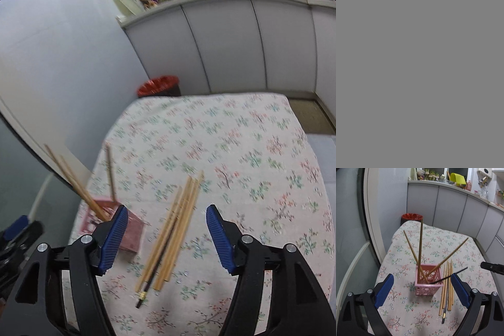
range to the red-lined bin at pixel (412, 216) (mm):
960
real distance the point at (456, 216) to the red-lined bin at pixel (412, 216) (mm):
615
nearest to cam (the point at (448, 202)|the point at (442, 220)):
point at (448, 202)
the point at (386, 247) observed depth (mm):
646
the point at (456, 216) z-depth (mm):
959
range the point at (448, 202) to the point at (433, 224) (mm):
395
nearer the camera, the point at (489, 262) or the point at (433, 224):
point at (489, 262)
